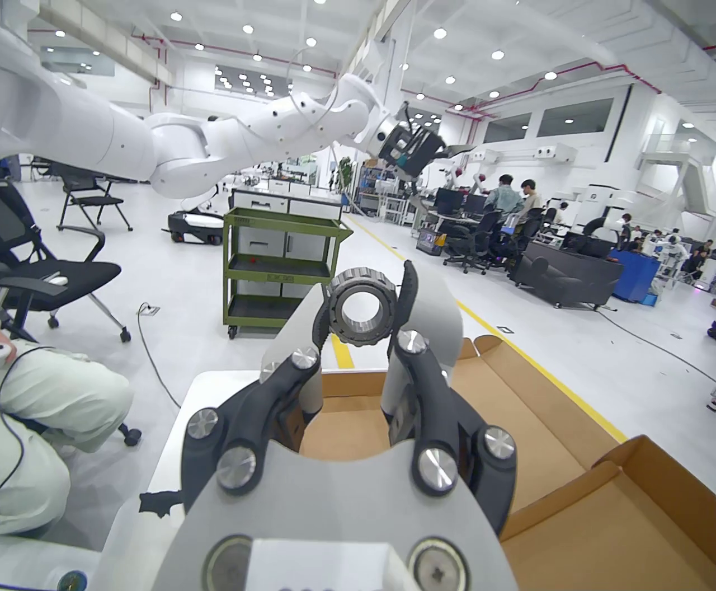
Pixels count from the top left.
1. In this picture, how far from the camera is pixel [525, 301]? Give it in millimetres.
2874 millimetres.
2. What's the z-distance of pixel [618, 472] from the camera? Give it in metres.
0.279 metres.
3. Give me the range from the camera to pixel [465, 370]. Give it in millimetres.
554 millimetres.
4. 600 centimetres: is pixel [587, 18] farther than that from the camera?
Nope.
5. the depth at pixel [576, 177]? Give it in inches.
189.9 inches.
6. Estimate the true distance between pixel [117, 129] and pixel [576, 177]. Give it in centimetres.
669.0 centimetres.
